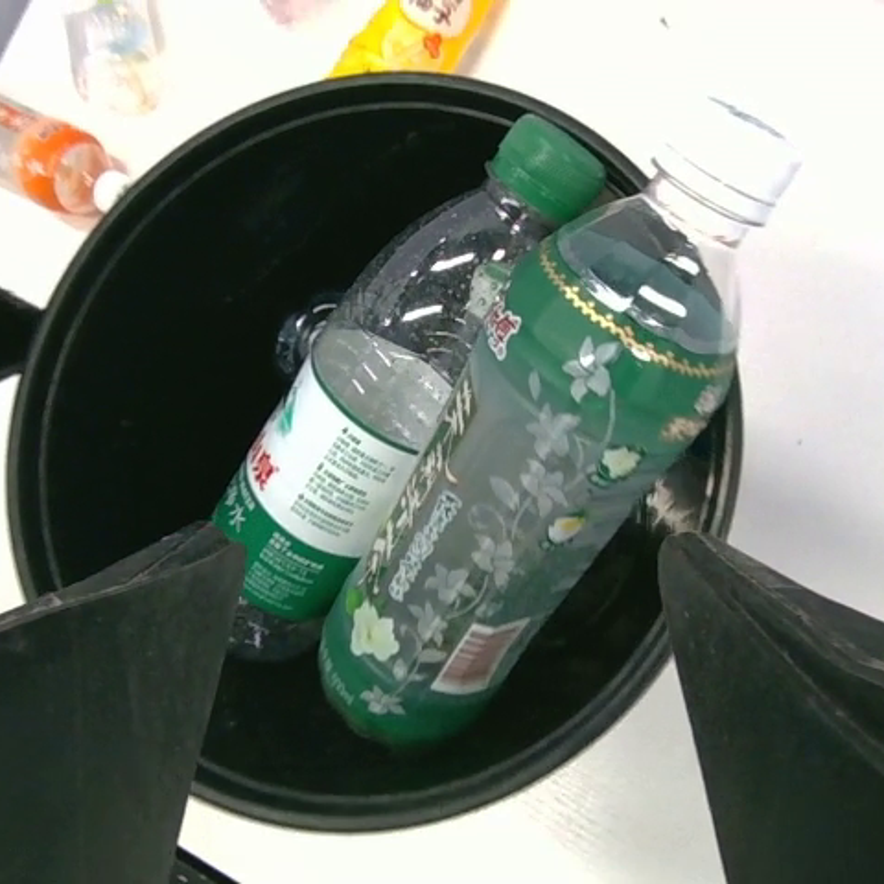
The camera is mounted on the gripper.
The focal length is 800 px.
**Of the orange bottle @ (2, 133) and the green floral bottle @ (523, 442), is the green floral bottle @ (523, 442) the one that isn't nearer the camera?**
no

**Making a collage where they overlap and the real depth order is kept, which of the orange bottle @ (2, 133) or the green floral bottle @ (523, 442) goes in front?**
the green floral bottle

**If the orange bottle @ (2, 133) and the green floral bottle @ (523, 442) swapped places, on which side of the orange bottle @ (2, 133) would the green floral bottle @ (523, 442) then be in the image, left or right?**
left

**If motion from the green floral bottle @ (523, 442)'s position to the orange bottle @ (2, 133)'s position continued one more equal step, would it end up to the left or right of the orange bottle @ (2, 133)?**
left

